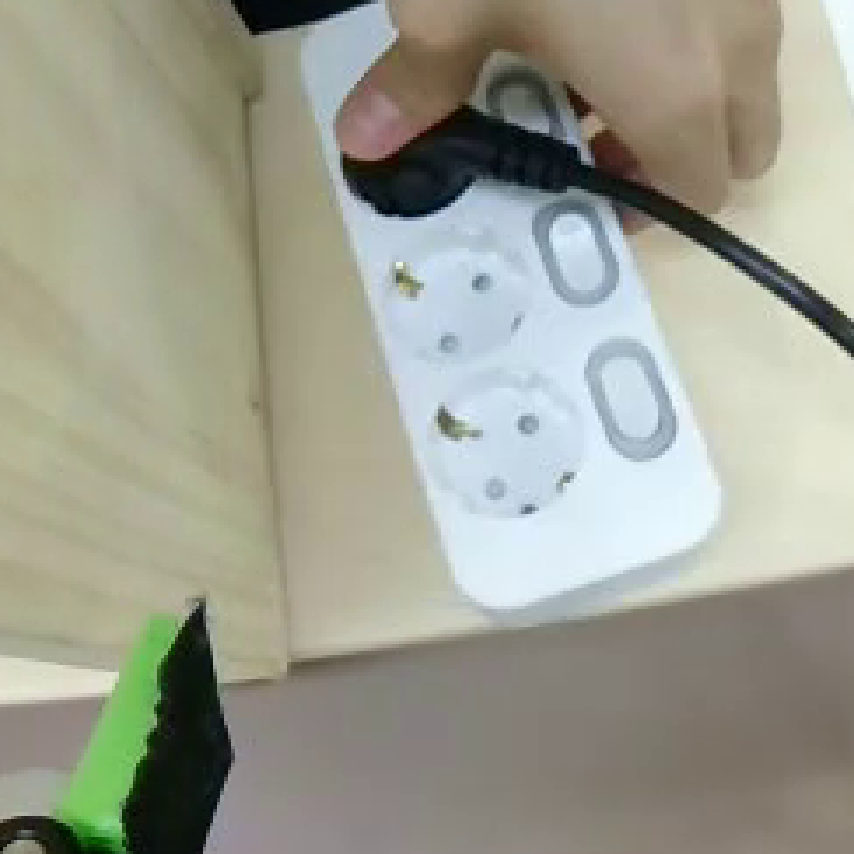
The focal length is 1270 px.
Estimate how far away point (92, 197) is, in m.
0.252
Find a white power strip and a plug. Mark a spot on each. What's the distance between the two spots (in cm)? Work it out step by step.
White power strip: at (561, 456), depth ≈ 30.9 cm
Plug: at (467, 148), depth ≈ 32.8 cm
Difference across the image ≈ 8.1 cm
Depth difference = 32.8 - 30.9 = 1.9 cm
Straight-line distance = √(difference across the image² + depth difference²) = √(8.1² + 1.9²) = 8.3 cm
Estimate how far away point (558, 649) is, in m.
0.380
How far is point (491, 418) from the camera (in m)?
0.315
